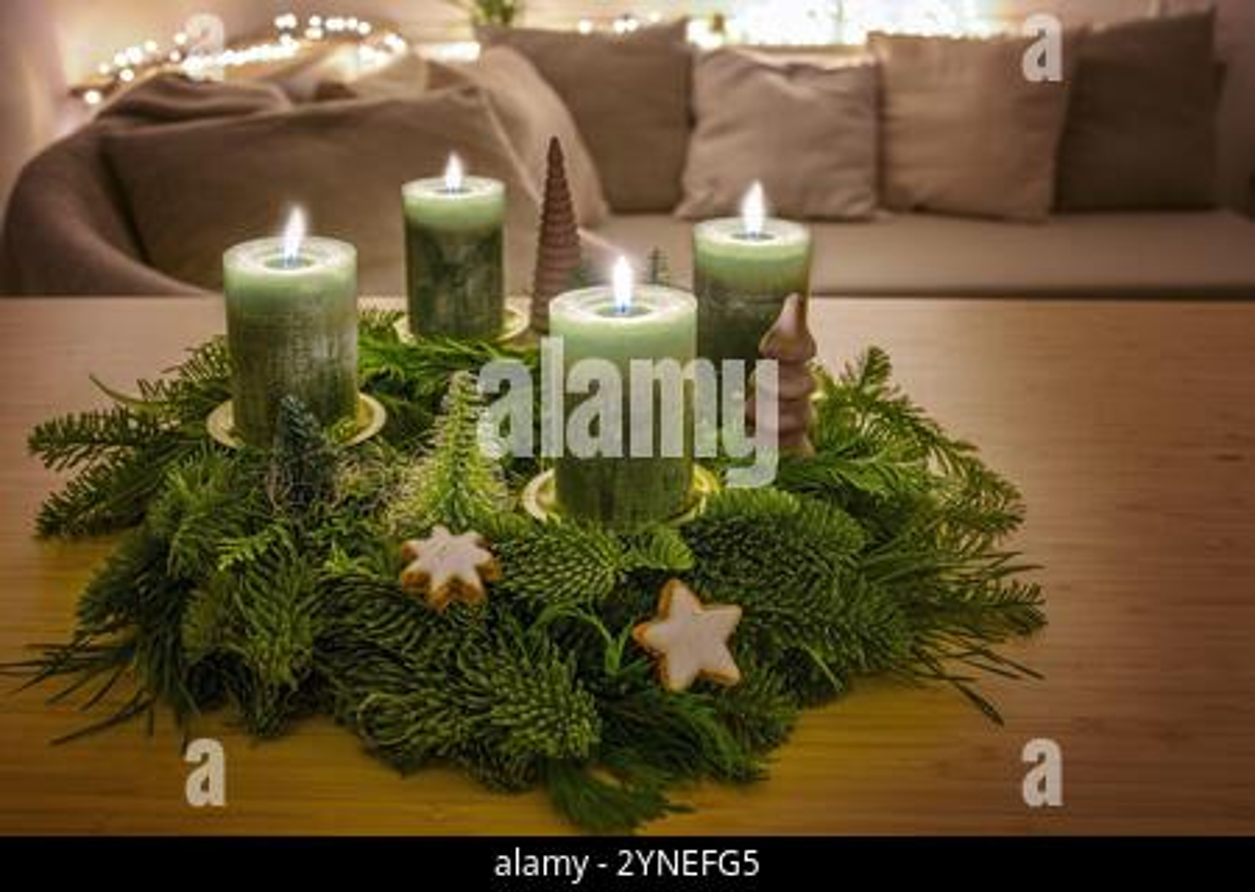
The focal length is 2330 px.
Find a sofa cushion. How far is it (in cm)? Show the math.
Position in the image: (316, 177)
Edge pixels: (126, 193), (517, 165)
Apparent size = sqrt((517 - 126)**2 + (193 - 165)**2) = 392 px
Physical size ~ 48.1 cm
Depth = focal length * physical size / apparent size = 2330 * 48.1 / 392 = 285.9 cm
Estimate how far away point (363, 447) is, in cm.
156.1
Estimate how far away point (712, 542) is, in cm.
149.2
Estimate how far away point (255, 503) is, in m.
1.51
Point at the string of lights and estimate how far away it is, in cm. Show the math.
Position in the image: (224, 57)
Edge pixels: (71, 90), (402, 37)
Apparent size = sqrt((402 - 71)**2 + (90 - 37)**2) = 335 px
Physical size ~ 60.4 cm
Depth = focal length * physical size / apparent size = 2330 * 60.4 / 335 = 420.1 cm
